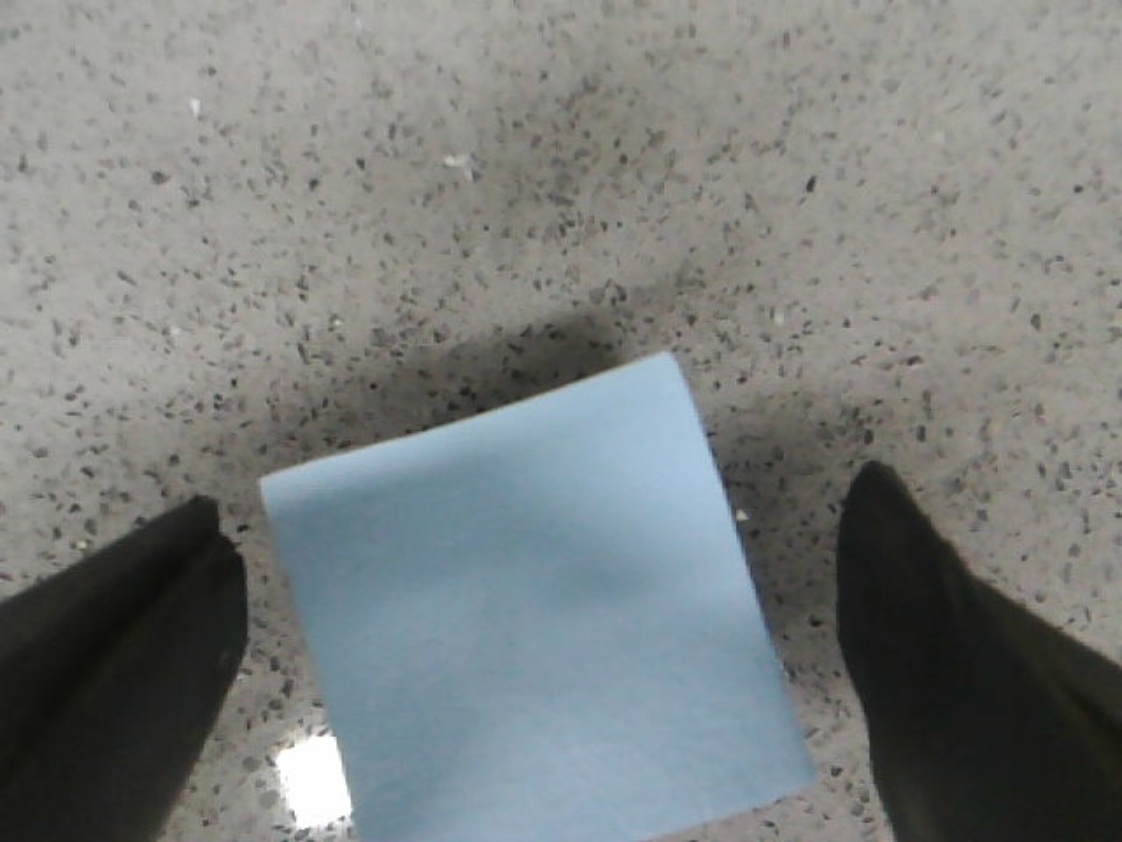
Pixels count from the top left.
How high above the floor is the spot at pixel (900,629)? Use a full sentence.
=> Measured up from the floor, the spot at pixel (900,629) is at 8.4 cm.
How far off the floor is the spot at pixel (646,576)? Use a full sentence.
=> Relative to the floor, the height of the spot at pixel (646,576) is 6.0 cm.
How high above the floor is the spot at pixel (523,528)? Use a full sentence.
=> Measured up from the floor, the spot at pixel (523,528) is at 6.1 cm.
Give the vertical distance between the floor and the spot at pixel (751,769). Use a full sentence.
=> Relative to the floor, the height of the spot at pixel (751,769) is 6.0 cm.
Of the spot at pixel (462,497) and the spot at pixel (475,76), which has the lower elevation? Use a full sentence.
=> Of the spot at pixel (462,497) and the spot at pixel (475,76), the spot at pixel (475,76) is lower.
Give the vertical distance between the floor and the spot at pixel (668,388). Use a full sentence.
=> Measured up from the floor, the spot at pixel (668,388) is at 6.1 cm.
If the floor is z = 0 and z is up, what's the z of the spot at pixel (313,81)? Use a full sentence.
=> Measured up from the floor, the spot at pixel (313,81) is at 0.0 cm.
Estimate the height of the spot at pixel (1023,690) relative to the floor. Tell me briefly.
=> The spot at pixel (1023,690) is 10.2 cm above the floor.
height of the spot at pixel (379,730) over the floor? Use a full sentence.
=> Relative to the floor, the height of the spot at pixel (379,730) is 6.0 cm.
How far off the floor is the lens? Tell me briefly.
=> The camera is 17.4 cm above the floor.
